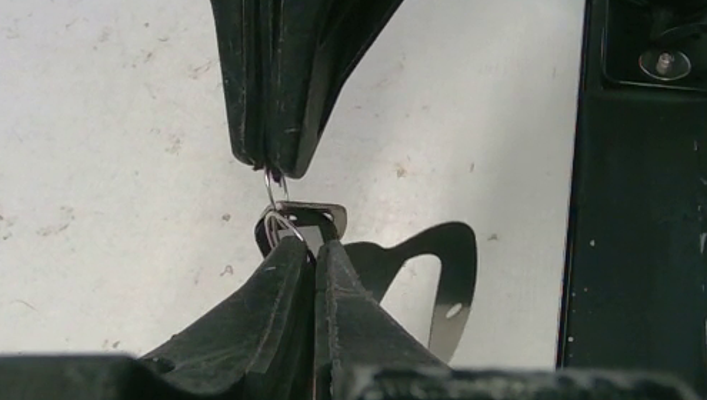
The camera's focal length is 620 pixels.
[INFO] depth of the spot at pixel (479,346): 30.8 centimetres
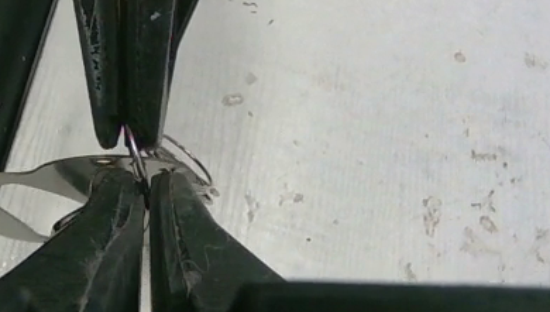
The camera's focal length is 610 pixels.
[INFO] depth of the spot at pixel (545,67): 40.7 centimetres
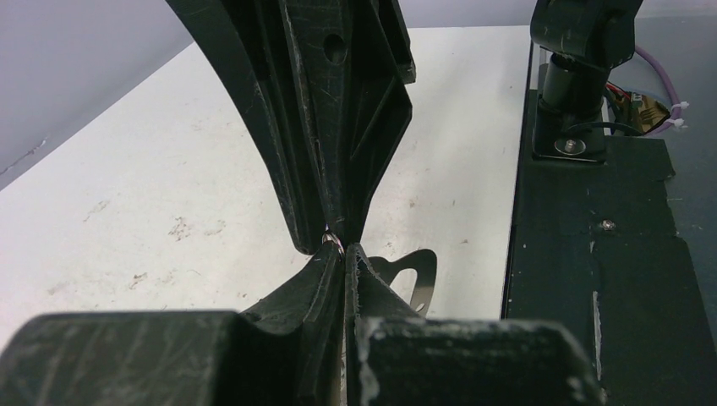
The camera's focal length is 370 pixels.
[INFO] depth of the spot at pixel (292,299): 8.6 centimetres
